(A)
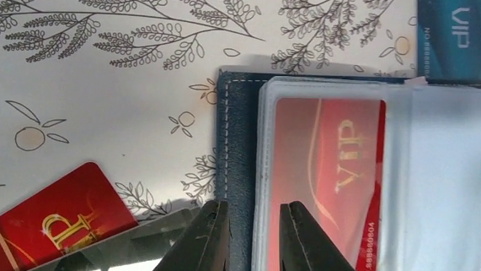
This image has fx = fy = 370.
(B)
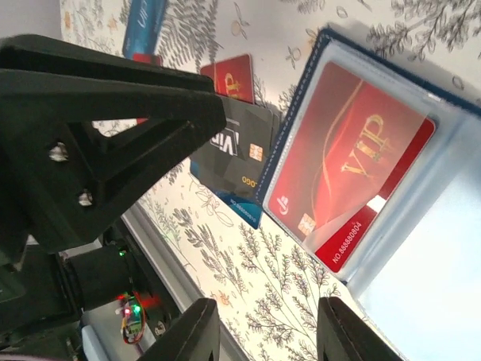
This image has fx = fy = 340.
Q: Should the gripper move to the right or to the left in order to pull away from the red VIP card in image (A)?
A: left
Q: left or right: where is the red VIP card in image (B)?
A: right
